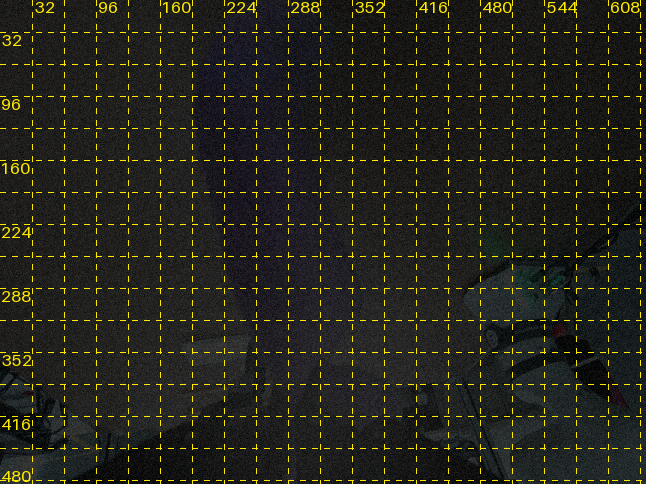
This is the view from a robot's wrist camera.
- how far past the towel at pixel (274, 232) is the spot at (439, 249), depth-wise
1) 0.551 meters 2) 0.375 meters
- 1) 0.551 meters
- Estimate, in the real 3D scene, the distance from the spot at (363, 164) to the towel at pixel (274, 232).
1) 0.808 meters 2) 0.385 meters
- 2) 0.385 meters
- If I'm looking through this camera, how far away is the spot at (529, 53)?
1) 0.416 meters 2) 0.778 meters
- 1) 0.416 meters
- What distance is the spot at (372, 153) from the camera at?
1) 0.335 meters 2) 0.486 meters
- 2) 0.486 meters
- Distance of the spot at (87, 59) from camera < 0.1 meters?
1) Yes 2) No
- 2) No
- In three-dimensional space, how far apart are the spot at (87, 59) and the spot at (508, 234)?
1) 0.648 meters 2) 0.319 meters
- 1) 0.648 meters
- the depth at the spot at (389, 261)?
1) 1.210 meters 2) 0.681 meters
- 2) 0.681 meters
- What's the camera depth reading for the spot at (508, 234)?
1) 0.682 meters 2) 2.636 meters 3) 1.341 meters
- 1) 0.682 meters
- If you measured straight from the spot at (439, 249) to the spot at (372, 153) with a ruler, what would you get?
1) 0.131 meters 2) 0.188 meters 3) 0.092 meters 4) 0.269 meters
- 4) 0.269 meters
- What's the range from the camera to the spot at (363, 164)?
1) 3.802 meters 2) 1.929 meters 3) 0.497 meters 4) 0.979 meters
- 3) 0.497 meters
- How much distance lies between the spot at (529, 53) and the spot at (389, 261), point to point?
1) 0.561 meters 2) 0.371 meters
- 2) 0.371 meters
